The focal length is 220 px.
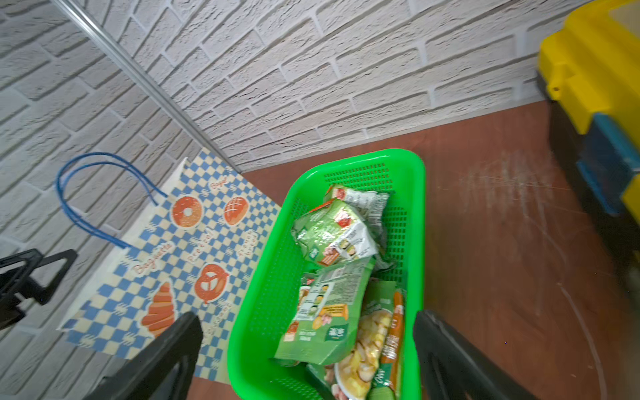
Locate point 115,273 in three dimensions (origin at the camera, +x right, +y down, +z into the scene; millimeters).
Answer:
(-249, 92, 289)

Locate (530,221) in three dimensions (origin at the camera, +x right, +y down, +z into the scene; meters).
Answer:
(0.290, 0.030, 0.293)

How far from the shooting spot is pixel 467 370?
2.84 inches

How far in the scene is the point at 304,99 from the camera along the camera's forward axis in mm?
594

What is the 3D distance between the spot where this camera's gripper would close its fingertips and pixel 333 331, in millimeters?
194

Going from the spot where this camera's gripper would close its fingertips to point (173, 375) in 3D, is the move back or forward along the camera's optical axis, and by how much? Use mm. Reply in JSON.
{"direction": "back", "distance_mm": 20}

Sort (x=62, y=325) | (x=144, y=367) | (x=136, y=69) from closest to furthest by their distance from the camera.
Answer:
(x=144, y=367)
(x=62, y=325)
(x=136, y=69)

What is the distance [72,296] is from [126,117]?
0.497 metres

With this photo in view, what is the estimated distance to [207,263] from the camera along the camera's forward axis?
364mm

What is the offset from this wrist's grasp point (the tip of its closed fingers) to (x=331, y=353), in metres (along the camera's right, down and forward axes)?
(0.024, 0.106, 0.145)

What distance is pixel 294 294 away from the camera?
41.3 centimetres

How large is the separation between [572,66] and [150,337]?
55.4 centimetres

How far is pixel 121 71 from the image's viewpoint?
2.340 feet

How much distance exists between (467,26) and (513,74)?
122 millimetres

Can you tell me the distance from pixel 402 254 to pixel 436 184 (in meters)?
0.139

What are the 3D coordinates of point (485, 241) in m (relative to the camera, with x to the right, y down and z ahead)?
(0.243, 0.058, 0.309)

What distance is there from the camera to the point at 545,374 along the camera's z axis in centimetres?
21.9

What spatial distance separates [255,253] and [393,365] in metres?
0.270

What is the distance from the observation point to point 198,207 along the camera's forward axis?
1.198 feet

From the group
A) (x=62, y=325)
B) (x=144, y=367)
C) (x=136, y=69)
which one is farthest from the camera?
(x=136, y=69)

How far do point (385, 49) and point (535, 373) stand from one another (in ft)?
1.657

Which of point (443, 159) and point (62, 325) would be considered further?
point (443, 159)

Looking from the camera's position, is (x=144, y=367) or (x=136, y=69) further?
(x=136, y=69)

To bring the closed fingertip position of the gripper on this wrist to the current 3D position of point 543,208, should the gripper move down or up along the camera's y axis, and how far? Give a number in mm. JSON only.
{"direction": "up", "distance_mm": 36}

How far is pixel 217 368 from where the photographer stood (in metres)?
0.341

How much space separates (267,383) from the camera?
0.303 metres
